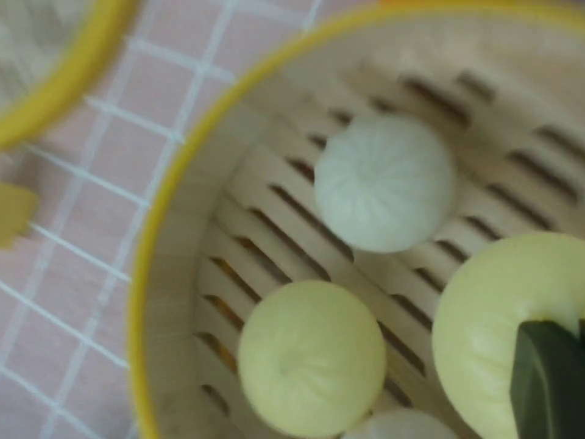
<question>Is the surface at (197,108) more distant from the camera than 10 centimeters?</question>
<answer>Yes</answer>
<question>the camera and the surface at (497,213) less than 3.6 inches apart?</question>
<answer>No</answer>
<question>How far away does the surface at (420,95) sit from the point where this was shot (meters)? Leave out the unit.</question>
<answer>0.218</answer>
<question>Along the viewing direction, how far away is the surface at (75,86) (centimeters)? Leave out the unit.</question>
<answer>31.0</answer>
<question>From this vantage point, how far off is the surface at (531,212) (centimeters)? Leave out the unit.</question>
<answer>19.8</answer>
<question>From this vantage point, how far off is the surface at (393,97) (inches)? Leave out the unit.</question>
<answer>8.7</answer>
